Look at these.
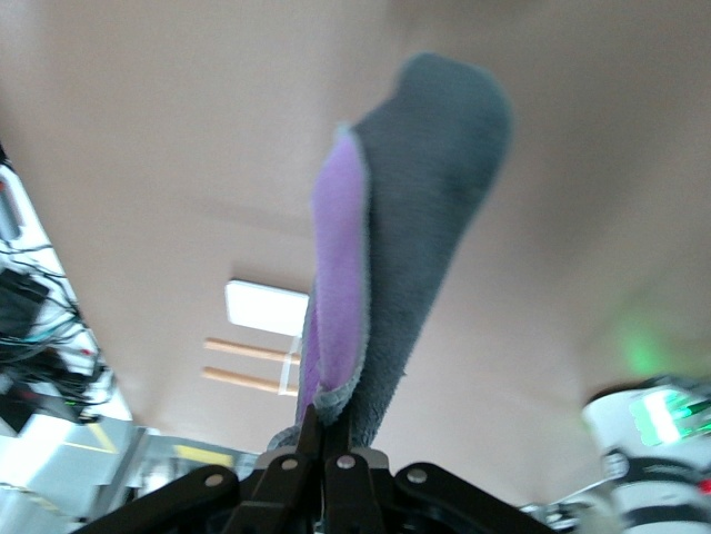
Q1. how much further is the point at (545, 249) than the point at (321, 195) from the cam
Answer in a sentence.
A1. The point at (545, 249) sits deeper in the scene than the point at (321, 195), by 13.6 in.

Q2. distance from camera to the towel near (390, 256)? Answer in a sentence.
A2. The distance from the camera to the towel near (390, 256) is 6.7 in.

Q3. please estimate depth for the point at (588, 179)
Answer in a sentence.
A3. From the lens, the point at (588, 179) is about 17.6 in away.

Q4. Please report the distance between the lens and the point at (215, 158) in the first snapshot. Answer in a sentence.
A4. Seen from the camera, the point at (215, 158) in the first snapshot lies at a depth of 19.5 in.

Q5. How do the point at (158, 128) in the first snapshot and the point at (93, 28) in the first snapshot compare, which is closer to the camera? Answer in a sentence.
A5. Out of the point at (158, 128) in the first snapshot and the point at (93, 28) in the first snapshot, closest to the camera is the point at (93, 28) in the first snapshot.

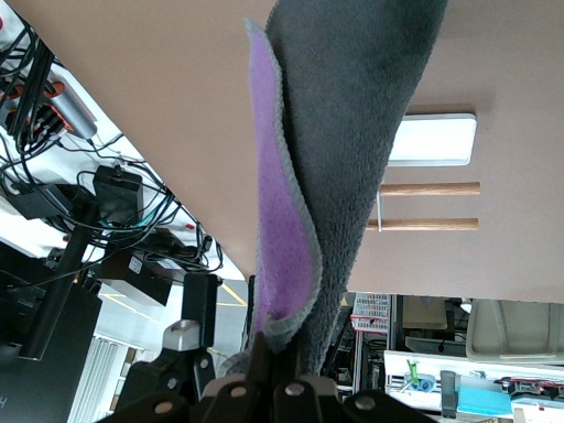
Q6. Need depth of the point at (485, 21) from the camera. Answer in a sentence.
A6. The point at (485, 21) lies at roughly 15.4 in from the camera.

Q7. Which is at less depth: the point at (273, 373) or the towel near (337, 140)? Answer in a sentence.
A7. Measured from the camera, the closer of the point at (273, 373) and the towel near (337, 140) is the point at (273, 373).

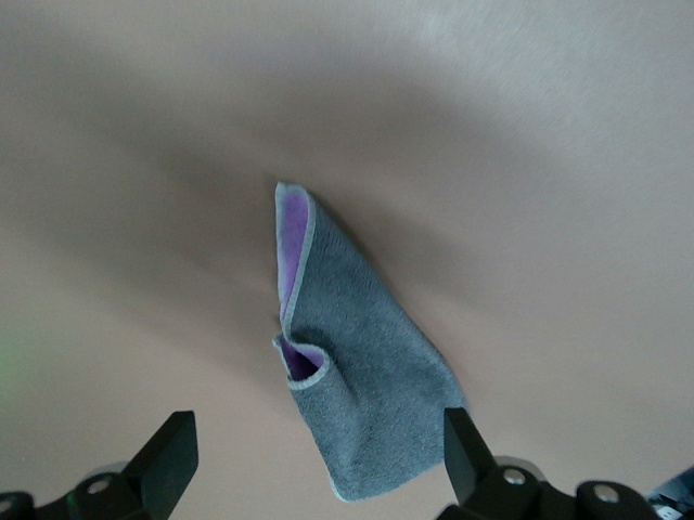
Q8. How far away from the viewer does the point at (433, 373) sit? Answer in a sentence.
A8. The distance from the camera to the point at (433, 373) is 11.0 in.

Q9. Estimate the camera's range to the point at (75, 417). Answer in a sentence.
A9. The camera sees the point at (75, 417) at a depth of 14.6 in.

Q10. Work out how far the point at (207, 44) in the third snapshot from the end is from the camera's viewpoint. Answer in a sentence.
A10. The depth at the point at (207, 44) in the third snapshot from the end is 15.9 in.

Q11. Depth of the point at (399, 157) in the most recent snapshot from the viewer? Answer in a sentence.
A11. Seen from the camera, the point at (399, 157) in the most recent snapshot lies at a depth of 9.1 in.

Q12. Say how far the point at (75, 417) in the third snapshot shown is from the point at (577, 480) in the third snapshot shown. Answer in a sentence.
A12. The straight-line distance between the point at (75, 417) in the third snapshot shown and the point at (577, 480) in the third snapshot shown is 16.8 in.

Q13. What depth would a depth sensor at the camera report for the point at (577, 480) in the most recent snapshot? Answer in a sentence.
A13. Seen from the camera, the point at (577, 480) in the most recent snapshot lies at a depth of 12.7 in.

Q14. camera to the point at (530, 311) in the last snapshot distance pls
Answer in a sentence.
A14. The camera's distance to the point at (530, 311) in the last snapshot comes out to 10.3 in.

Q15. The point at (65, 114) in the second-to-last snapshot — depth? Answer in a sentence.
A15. The photo places the point at (65, 114) in the second-to-last snapshot at a depth of 25.1 in.

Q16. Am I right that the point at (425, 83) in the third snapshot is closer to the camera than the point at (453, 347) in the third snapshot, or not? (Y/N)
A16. Y.

